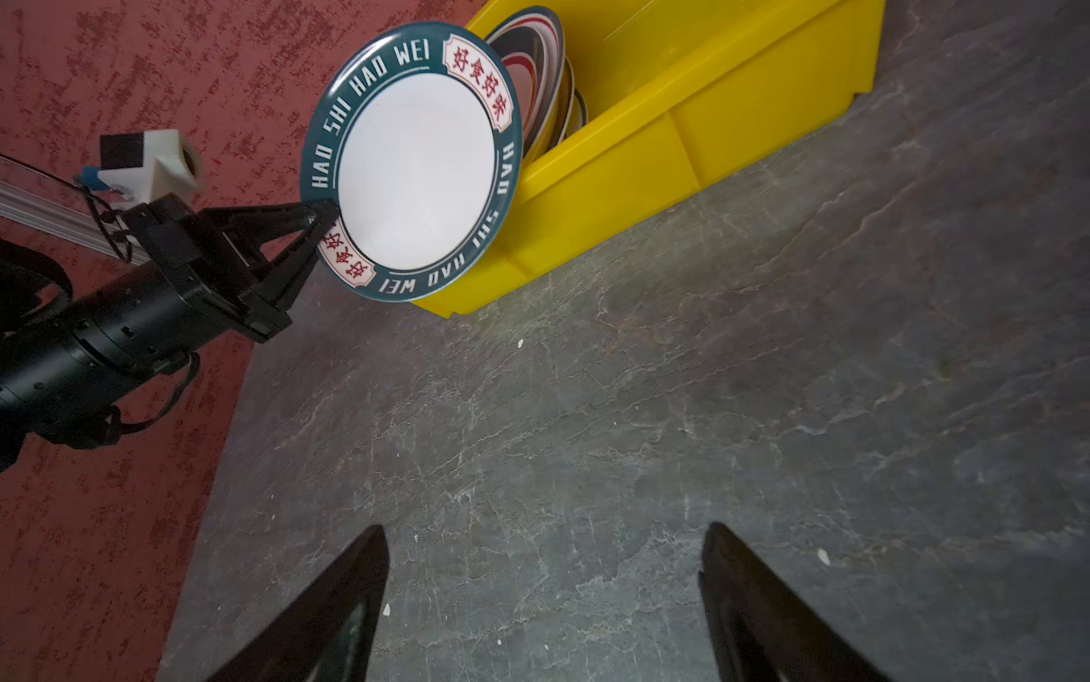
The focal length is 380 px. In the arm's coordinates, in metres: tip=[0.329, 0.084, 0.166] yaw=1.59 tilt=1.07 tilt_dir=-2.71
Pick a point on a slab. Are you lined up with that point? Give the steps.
Slab: pixel (520, 343)
Where the gripper would land if lowered vertically: (708, 549)
Error right in the picture ≈ -0.125 m
Error up in the picture ≈ 0.144 m
Picture right, in the arm's axes = (cos(yaw), sin(yaw)) = (cos(1.59), sin(1.59)) = (-0.019, 1.000)
Picture up, in the arm's axes = (-sin(yaw), cos(yaw)) = (-1.000, -0.019)
Move = error right * picture right + error up * picture up = -0.125 * (-0.019, 1.000) + 0.144 * (-1.000, -0.019) = (-0.142, -0.128) m
New position = tip + move = (0.329, 0.084) + (-0.142, -0.128) = (0.187, -0.044) m
Distance to move = sqrt((-0.142)^2 + (-0.128)^2) = 0.191 m
Lined up (within 0.02 m)? 0.191 >= 0.02, so no
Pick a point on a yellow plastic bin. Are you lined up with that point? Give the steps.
Yellow plastic bin: pixel (738, 118)
Where the gripper would land if lowered vertically: (708, 549)
Error right in the picture ≈ 0.069 m
Error up in the picture ≈ 0.205 m
Picture right, in the arm's axes = (cos(yaw), sin(yaw)) = (cos(1.59), sin(1.59)) = (-0.019, 1.000)
Picture up, in the arm's axes = (-sin(yaw), cos(yaw)) = (-1.000, -0.019)
Move = error right * picture right + error up * picture up = 0.069 * (-0.019, 1.000) + 0.205 * (-1.000, -0.019) = (-0.206, 0.065) m
New position = tip + move = (0.329, 0.084) + (-0.206, 0.065) = (0.123, 0.149) m
Distance to move = sqrt((-0.206)^2 + 0.065^2) = 0.216 m
Lined up (within 0.02 m)? 0.216 >= 0.02, so no
